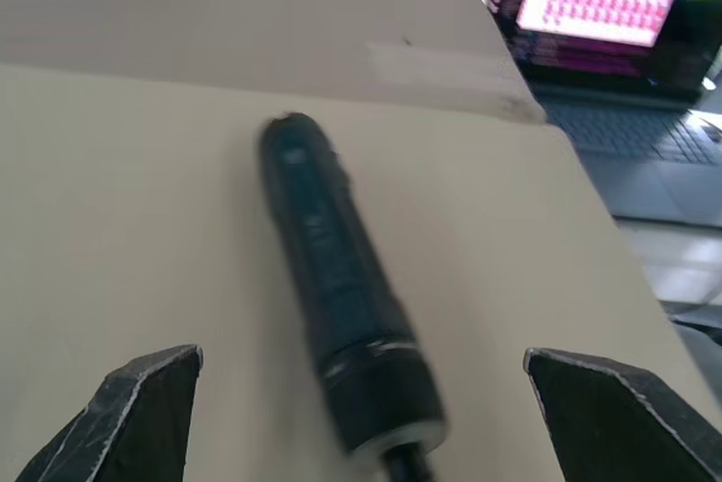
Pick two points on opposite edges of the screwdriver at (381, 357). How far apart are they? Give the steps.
Physical size ≈ 3.3 cm
Opposite edges: (318, 381), (417, 344)
Size in the image = sqrt((417 - 318)^2 + (381 - 344)^2) = 106 px
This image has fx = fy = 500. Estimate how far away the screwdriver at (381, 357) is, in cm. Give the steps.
Distance = focal length * physical size / size in the image = 500 * 3.3 / 106 = 15.6 cm
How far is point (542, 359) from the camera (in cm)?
9.7
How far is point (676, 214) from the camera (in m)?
0.548
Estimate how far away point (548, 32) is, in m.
0.666
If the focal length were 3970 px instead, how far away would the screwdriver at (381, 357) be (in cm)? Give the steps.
Distance = focal length * physical size / size in the image = 3970 * 3.3 / 106 = 123.6 cm
